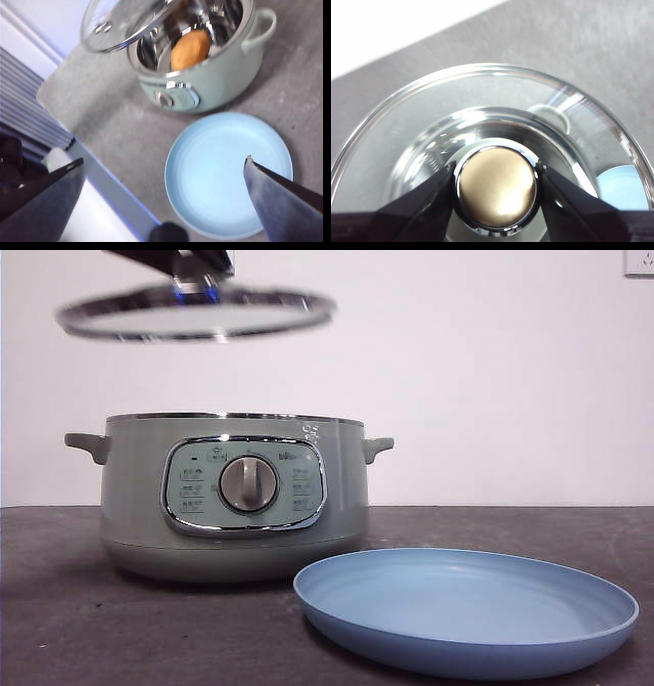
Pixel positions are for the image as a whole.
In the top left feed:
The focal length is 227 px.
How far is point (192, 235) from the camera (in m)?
0.356
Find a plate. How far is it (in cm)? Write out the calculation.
Position in the image: (227, 172)
Edge pixels: (192, 229), (258, 119)
Apparent size = sqrt((258 - 192)^2 + (229 - 119)^2) = 128 px
Physical size ≈ 20.3 cm
Depth = focal length * physical size / apparent size = 227 * 20.3 / 128 = 36.0 cm
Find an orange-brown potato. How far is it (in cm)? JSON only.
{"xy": [190, 48], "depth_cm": 41.5}
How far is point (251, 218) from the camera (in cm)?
32.7
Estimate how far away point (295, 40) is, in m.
0.448
